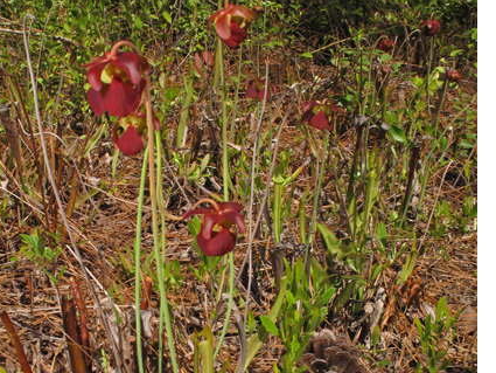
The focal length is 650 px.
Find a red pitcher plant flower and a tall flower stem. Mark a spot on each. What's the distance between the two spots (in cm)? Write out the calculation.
Red pitcher plant flower: at (116, 81), depth ≈ 59.0 cm
Tall flower stem: at (161, 273), depth ≈ 63.3 cm
Difference across the image ≈ 17.9 cm
Depth difference = 63.3 − 59.0 = 4.3 cm
Straight-line distance = √(difference across the image² + depth difference²) = √(17.9² + 4.3²) = 18.4 cm
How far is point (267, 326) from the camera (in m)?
0.787
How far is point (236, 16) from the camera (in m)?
0.691
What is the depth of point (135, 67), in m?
0.572
